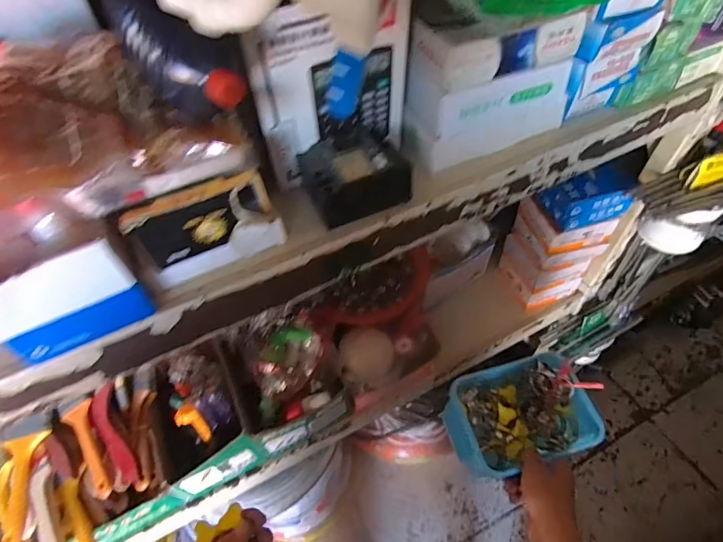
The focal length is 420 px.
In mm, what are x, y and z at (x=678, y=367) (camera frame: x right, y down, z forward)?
(1191, 365, 1593)

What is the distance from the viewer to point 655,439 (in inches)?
55.41

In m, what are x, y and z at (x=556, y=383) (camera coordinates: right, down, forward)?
(0.245, 0.141, 0.532)

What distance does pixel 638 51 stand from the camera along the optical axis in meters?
0.39

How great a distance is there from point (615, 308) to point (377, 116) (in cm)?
60.0

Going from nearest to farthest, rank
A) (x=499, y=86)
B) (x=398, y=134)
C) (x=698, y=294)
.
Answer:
(x=499, y=86) < (x=398, y=134) < (x=698, y=294)

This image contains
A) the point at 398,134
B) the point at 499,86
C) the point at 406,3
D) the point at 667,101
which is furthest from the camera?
the point at 667,101

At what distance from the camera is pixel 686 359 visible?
63.56 inches

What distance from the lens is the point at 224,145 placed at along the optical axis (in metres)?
0.24

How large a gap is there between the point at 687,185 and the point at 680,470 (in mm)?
1248

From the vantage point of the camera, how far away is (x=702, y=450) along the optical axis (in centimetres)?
141.2

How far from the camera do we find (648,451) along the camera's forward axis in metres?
1.38

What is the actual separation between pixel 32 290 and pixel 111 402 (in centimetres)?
38.9

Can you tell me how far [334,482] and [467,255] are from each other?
82.9 centimetres

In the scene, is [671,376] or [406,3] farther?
[671,376]

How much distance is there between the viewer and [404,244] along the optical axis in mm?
386

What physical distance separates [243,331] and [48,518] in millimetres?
314

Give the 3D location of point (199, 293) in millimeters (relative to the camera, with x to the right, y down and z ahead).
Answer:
(-120, 17, 313)

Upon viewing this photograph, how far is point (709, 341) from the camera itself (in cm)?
162.9

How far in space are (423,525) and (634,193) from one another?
3.673ft

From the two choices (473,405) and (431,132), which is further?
(473,405)

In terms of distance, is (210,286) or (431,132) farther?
(431,132)

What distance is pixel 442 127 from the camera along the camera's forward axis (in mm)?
348
